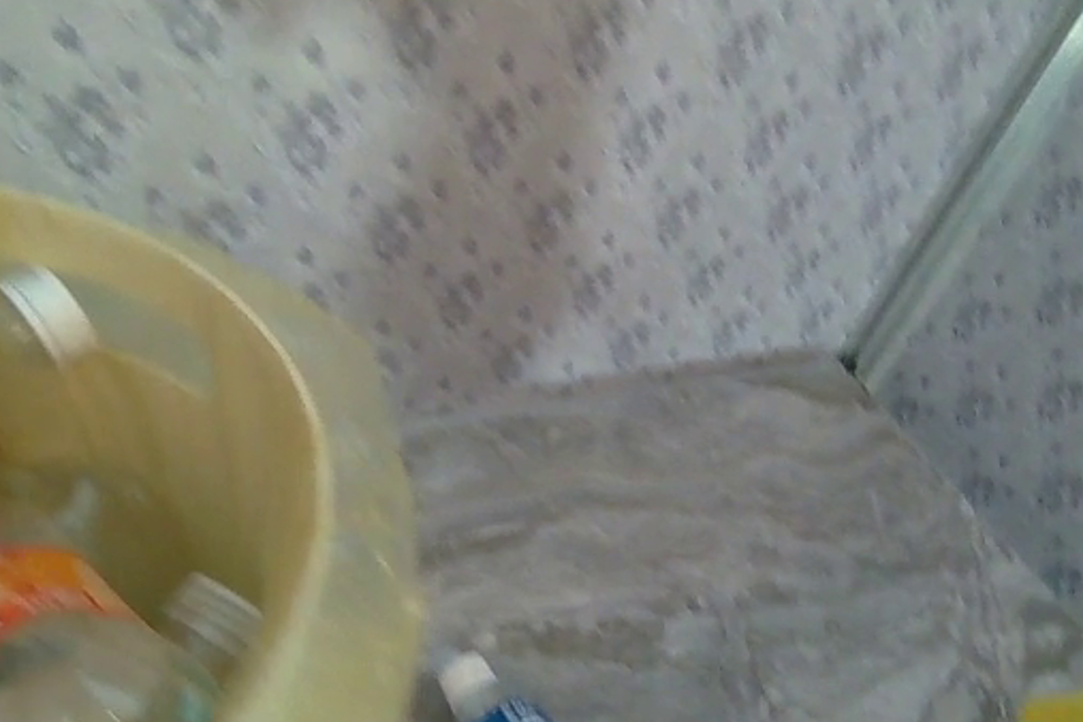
Input: Looking at the gripper camera image, is the white cap located at 39,297 narrower than 3.4 centimetres? Yes or no?
Output: Yes.
Input: Left or right: in which direction does the white cap located at 39,297 need to move to be horizontally centred, with the camera kept still?
Output: Right.
